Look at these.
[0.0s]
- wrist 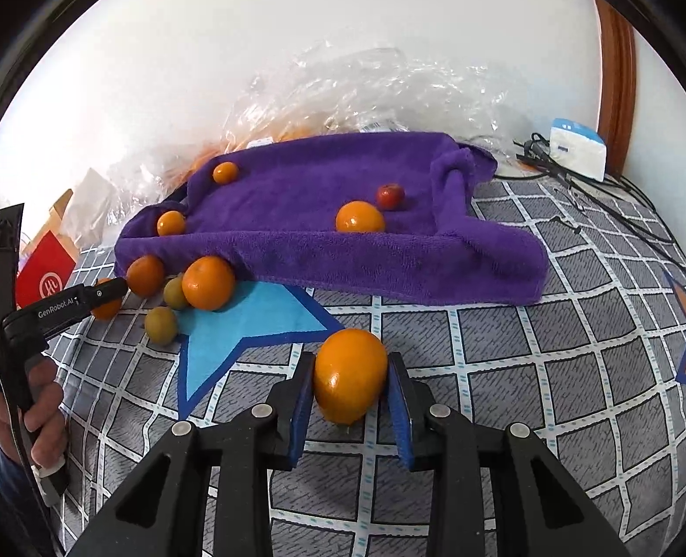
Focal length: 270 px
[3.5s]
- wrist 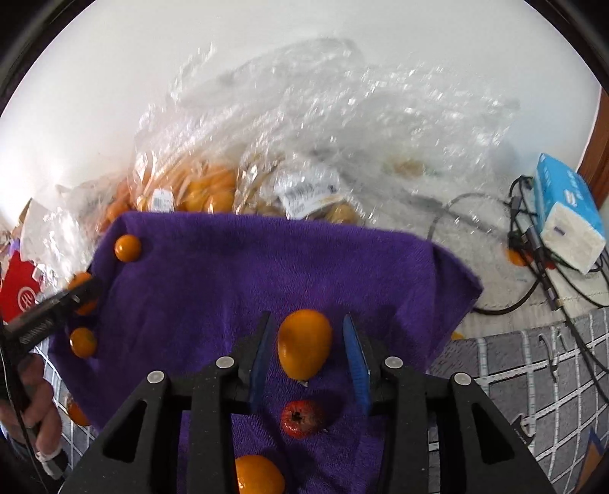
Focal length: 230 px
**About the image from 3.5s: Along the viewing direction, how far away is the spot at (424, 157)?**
~0.19 m.

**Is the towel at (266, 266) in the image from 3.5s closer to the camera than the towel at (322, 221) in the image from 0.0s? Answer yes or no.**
Yes.

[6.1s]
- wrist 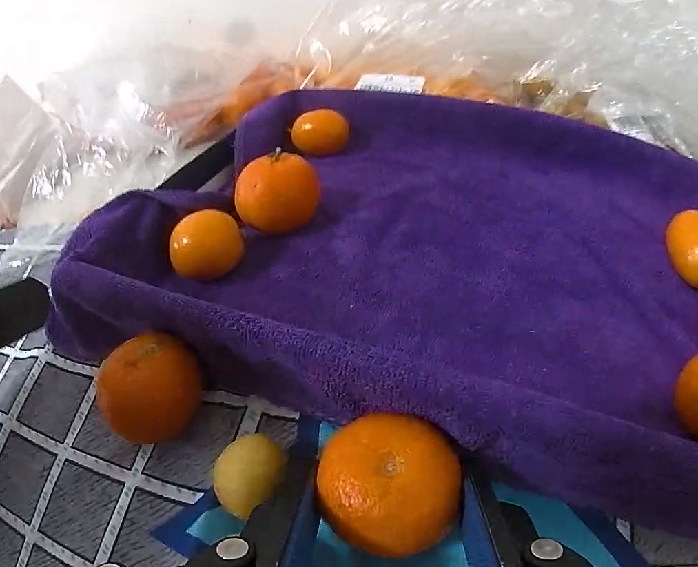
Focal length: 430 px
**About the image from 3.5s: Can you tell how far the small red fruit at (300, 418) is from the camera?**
~0.10 m.

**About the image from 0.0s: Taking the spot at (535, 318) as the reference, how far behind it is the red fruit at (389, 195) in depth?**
~0.08 m.

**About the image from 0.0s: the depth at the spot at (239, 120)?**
~0.37 m.

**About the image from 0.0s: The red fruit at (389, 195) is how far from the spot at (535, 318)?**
~0.14 m.

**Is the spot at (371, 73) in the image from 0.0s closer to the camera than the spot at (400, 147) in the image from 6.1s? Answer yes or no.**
No.

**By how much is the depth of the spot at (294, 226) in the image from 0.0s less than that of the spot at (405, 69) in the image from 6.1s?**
0.08 m.

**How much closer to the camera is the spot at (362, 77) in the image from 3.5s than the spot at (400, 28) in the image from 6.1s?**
0.14 m.

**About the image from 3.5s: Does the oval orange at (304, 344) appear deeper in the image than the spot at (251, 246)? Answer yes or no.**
No.

